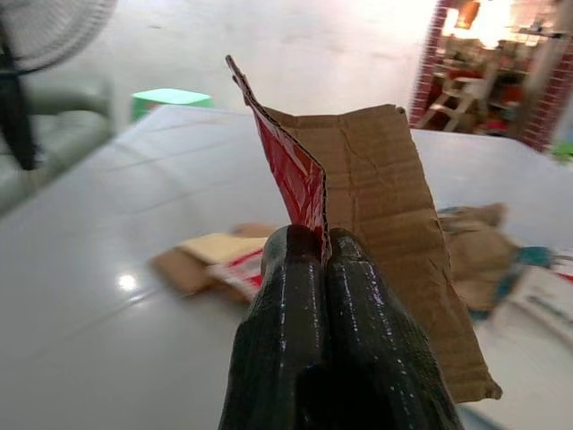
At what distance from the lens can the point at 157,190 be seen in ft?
1.319

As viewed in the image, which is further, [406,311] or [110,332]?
[110,332]

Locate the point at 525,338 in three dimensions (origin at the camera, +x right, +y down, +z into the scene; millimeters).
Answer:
(152, 78, 234)

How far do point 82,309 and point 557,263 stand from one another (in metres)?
0.379

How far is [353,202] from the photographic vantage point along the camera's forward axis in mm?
142

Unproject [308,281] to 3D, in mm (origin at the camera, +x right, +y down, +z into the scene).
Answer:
(4, 12, 70)

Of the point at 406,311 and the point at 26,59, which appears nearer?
the point at 406,311

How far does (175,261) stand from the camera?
0.278m

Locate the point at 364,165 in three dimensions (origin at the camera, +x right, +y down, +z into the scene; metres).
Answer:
(0.030, -0.021, 0.147)

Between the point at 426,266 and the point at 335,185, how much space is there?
0.148 ft

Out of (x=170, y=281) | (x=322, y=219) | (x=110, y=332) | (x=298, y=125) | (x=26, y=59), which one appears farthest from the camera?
(x=26, y=59)

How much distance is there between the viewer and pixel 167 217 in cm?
35.1

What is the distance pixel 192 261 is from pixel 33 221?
165mm

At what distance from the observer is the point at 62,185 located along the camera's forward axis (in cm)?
39.3

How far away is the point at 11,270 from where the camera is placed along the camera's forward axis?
26.2 cm

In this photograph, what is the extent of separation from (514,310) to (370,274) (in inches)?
9.36

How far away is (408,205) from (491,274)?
17.4 cm

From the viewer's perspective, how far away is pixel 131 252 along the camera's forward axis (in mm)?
295

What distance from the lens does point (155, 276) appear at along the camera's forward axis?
0.269 meters

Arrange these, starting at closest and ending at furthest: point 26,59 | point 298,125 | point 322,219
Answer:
point 322,219, point 298,125, point 26,59

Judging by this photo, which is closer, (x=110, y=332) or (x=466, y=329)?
(x=466, y=329)

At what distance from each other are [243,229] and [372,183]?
20.3 cm

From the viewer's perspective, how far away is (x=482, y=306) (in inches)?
10.14
